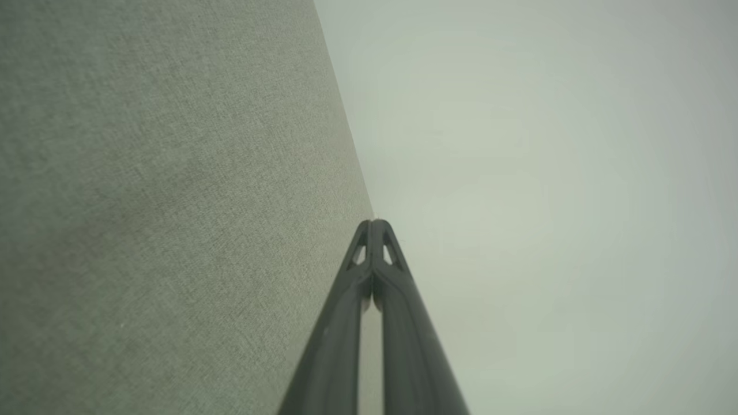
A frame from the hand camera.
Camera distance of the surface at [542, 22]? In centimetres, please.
44.9 cm
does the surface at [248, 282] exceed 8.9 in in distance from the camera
nope
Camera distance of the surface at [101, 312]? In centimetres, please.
9.4 cm
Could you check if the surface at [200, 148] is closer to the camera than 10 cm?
nope
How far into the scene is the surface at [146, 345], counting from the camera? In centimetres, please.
10.6 cm
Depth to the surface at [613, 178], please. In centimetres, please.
54.1 cm
